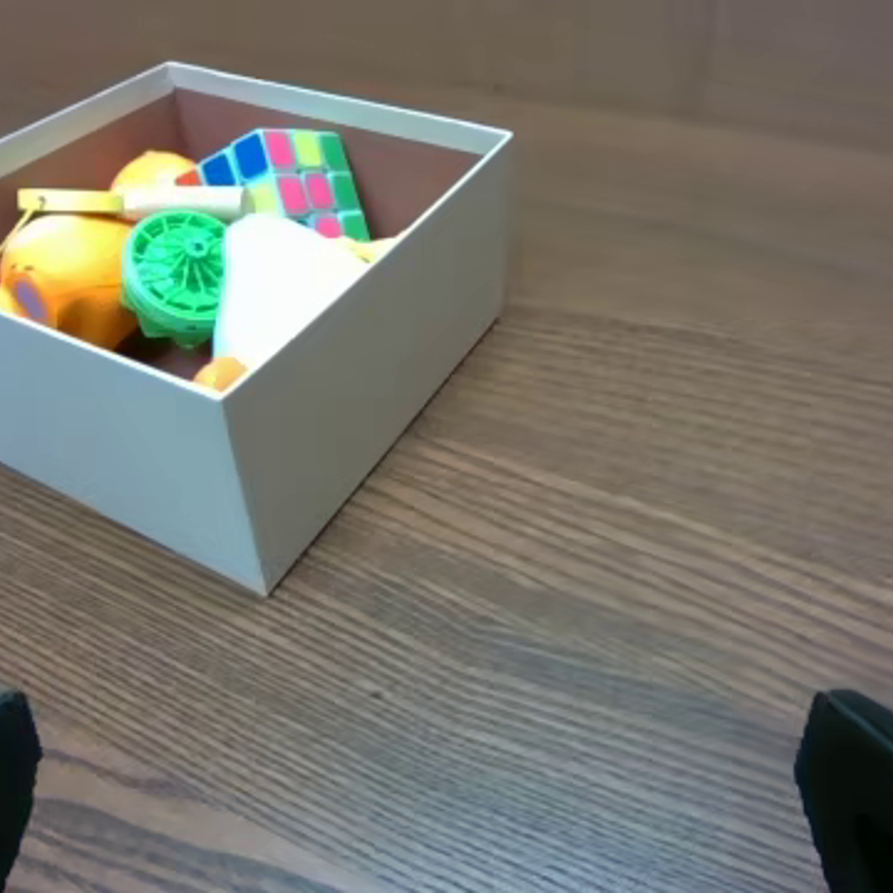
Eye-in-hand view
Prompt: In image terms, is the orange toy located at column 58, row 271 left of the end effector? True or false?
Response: True.

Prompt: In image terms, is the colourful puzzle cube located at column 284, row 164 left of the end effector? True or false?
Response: True.

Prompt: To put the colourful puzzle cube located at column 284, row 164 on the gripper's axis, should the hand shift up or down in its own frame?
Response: It's up.

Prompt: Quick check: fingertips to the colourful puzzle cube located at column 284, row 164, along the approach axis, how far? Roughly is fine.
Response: That'd be 30 centimetres.

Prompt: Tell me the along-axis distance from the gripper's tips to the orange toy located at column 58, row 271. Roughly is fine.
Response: The orange toy located at column 58, row 271 is 24 centimetres ahead.

